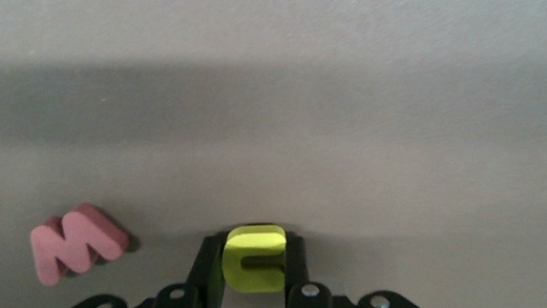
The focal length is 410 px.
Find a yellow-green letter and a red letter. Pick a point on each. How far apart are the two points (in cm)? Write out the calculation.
Yellow-green letter: pixel (255, 258), depth ≈ 14.8 cm
Red letter: pixel (77, 242), depth ≈ 15.6 cm
Gap across the image ≈ 7.0 cm
Depth gap = 15.6 - 14.8 = 0.8 cm
Distance = sqrt(gap across the image^2 + depth gap^2) = sqrt(7.0^2 + 0.8^2) = 7.0 cm
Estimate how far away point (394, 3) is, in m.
0.144
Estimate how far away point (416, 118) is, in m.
0.152
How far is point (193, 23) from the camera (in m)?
0.145
